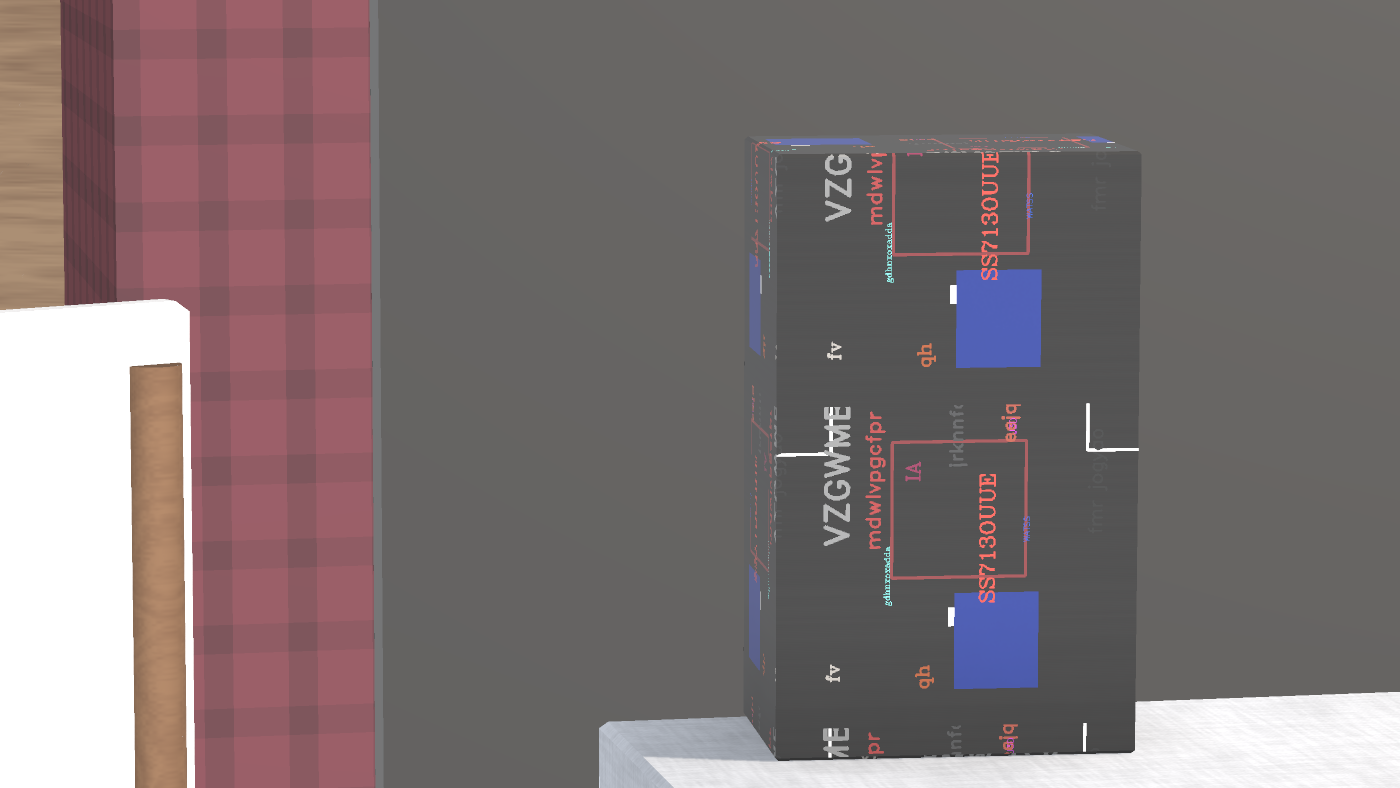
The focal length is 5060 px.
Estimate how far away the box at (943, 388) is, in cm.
128.7
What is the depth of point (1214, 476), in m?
1.71
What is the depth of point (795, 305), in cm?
126.1
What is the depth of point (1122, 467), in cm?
127.6
